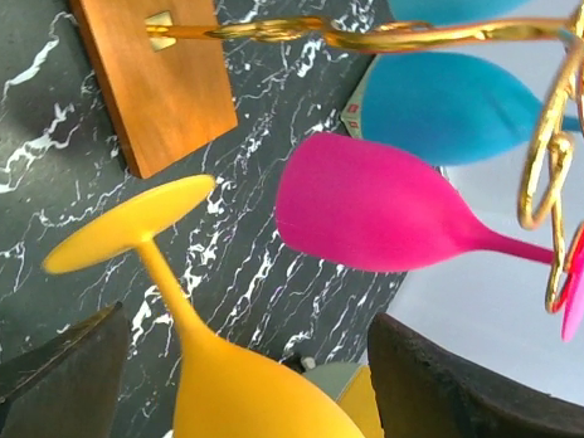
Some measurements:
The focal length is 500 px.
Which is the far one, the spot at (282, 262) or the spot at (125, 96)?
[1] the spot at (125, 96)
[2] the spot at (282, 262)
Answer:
2
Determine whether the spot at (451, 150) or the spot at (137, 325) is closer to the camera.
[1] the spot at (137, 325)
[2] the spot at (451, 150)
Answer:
2
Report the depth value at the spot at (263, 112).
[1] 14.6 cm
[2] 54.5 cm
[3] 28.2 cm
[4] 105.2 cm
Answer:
2
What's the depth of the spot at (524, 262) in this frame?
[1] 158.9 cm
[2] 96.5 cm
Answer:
2
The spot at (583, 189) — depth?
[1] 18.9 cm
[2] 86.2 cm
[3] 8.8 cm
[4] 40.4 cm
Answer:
2
